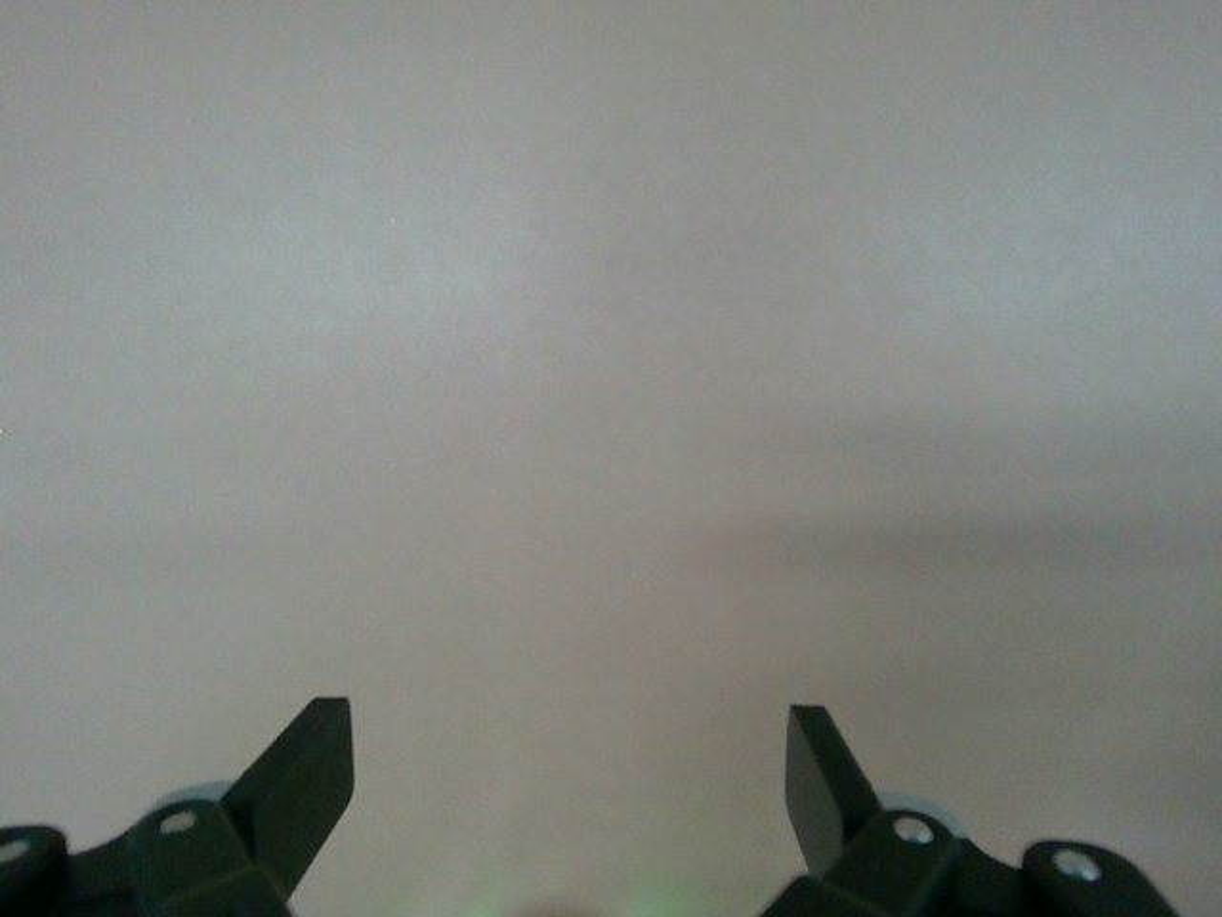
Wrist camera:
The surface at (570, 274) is 0.0 centimetres above the table.
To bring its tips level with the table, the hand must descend 45.5 centimetres.
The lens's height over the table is 60.7 centimetres.
